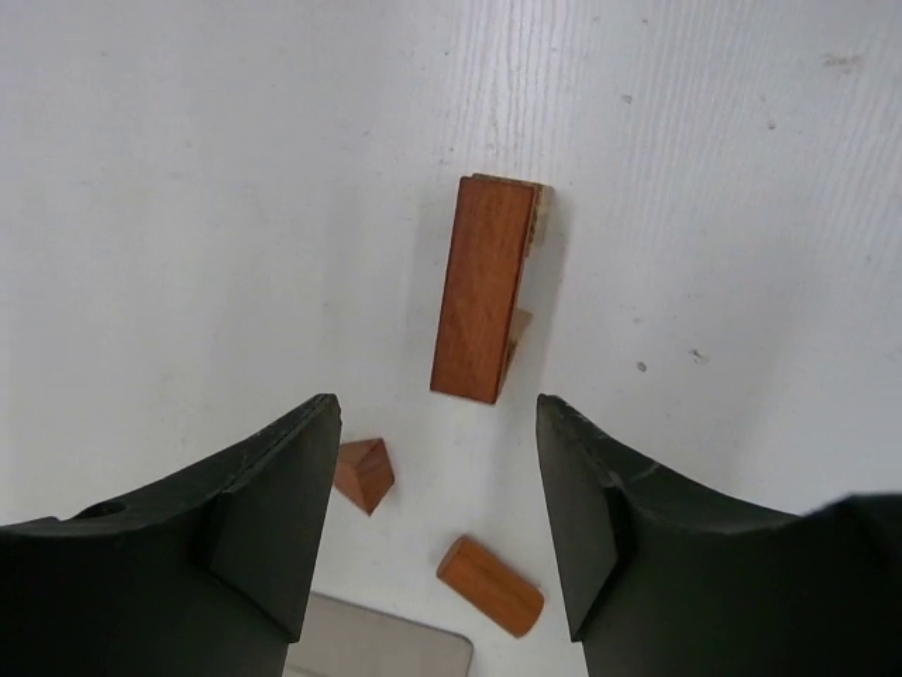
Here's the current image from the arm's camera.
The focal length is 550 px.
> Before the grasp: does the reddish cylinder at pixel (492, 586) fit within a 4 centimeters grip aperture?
yes
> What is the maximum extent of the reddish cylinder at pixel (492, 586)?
about 6.2 centimeters
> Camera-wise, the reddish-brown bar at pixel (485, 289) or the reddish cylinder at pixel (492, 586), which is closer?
the reddish-brown bar
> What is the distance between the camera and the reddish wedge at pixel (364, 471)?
about 30.5 centimeters
